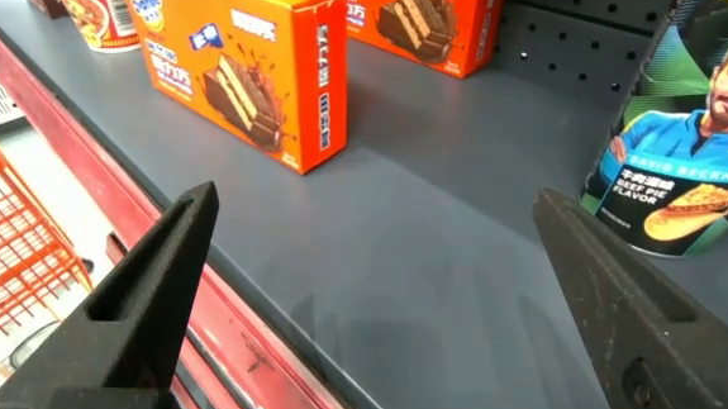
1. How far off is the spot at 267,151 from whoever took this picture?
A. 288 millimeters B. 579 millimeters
A.
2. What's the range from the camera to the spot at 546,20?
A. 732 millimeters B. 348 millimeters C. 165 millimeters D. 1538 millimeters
B.
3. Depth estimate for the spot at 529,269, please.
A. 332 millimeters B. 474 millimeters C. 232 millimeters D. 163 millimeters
C.
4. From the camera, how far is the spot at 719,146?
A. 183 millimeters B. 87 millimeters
A.
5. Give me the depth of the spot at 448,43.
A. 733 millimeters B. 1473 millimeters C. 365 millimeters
C.
